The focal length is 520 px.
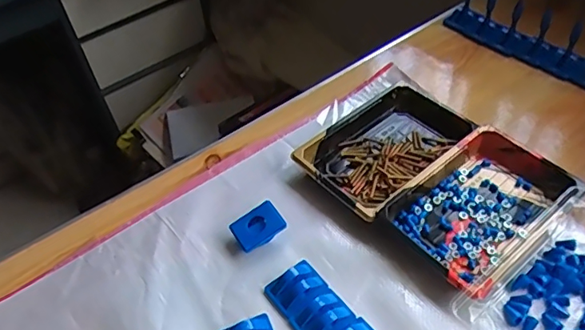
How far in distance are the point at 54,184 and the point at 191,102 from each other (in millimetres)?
646

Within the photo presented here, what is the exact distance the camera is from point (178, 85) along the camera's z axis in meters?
1.283

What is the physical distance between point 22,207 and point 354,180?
4.946ft

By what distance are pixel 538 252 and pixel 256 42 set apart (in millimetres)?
1038

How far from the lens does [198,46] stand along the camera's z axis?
4.230ft

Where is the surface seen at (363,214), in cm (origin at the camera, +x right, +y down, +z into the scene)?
(6.3, 4.3, 45.6)

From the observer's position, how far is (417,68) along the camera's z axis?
2.071 ft

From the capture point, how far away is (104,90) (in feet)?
4.018

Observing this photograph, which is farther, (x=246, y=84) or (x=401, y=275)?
(x=246, y=84)

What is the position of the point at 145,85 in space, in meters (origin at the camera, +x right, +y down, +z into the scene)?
(-0.367, -0.198, 1.285)

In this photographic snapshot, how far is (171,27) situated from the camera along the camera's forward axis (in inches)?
48.56

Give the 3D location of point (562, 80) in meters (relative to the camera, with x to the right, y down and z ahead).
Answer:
(0.304, -0.095, 0.582)

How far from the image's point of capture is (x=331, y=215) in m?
0.480

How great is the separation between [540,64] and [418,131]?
0.192 meters

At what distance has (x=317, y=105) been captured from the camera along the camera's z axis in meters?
0.586

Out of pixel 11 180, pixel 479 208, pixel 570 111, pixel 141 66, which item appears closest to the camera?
pixel 479 208

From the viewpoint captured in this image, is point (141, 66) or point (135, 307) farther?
point (141, 66)

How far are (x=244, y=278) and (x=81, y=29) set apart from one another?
2.808ft

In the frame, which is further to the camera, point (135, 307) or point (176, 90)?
point (176, 90)

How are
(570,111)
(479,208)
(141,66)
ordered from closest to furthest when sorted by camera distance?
(479,208) → (570,111) → (141,66)

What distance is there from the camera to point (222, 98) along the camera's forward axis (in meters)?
1.272

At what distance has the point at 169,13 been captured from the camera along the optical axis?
1.206 metres

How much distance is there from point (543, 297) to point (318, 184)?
8.49 inches
